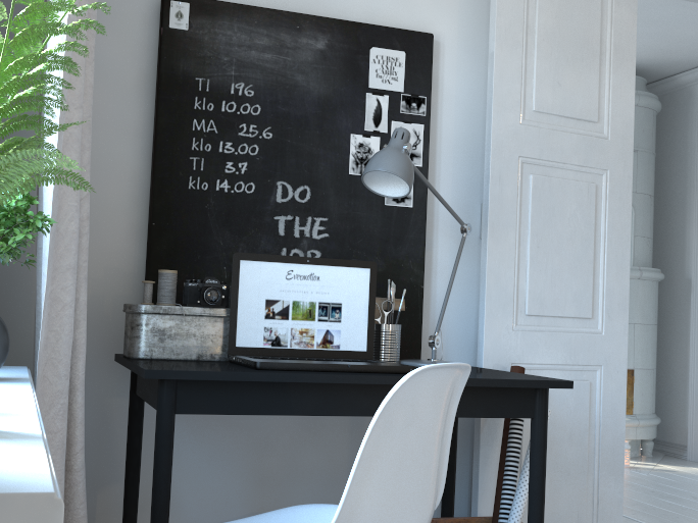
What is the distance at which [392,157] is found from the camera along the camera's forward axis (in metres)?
2.60

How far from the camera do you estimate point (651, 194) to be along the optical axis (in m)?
6.62

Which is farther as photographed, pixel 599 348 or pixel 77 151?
pixel 599 348

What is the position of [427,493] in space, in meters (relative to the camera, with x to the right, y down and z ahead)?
(0.16, 0.47, 1.84)

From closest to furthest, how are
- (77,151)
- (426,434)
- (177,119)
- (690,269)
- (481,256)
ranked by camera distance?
(426,434)
(77,151)
(177,119)
(481,256)
(690,269)

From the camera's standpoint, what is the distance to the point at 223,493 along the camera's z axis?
292 cm

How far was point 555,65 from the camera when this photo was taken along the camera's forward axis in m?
3.27

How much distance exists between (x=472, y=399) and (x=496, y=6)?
4.74ft

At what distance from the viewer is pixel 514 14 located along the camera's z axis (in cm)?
318

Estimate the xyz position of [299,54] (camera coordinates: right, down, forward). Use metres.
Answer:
(-0.17, -0.69, 3.01)

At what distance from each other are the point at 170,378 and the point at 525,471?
4.16 ft

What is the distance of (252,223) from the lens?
2930mm

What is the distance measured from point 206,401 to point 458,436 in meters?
1.31

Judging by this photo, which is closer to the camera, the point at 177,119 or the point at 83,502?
the point at 83,502

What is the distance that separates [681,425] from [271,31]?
4982mm

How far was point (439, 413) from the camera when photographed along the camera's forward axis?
71.4 inches

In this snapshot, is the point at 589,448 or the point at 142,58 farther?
the point at 589,448

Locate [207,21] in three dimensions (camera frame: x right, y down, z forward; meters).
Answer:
(-0.46, -0.77, 2.91)

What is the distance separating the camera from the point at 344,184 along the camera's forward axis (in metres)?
3.05

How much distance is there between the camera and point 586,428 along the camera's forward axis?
3.29 metres

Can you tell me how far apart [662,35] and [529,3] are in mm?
3107

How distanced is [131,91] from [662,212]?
17.1 ft

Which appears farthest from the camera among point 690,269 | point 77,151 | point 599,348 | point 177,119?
point 690,269
